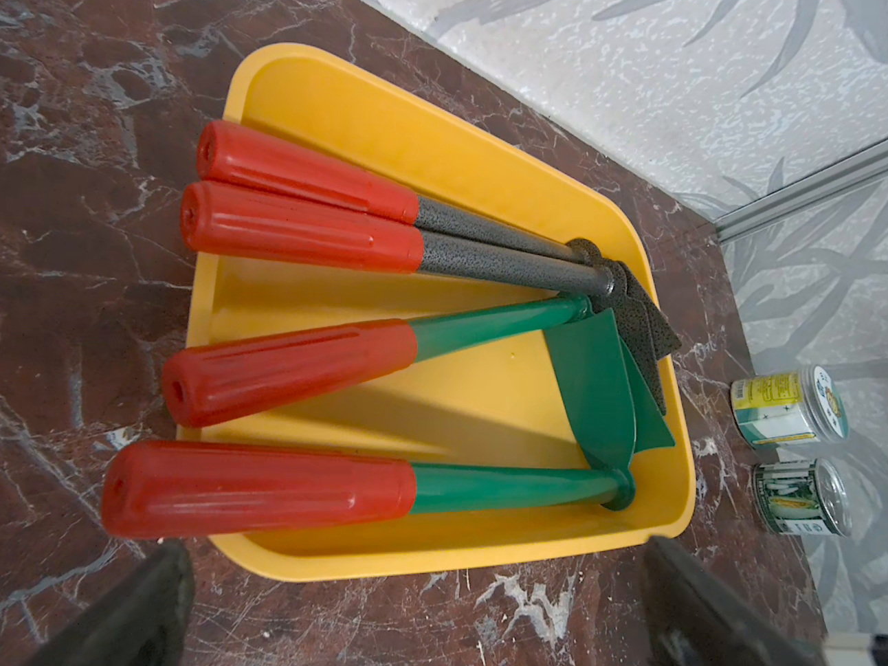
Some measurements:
Prompt: How long is the red handle seen at (223, 381)?
Response: 10.9 cm

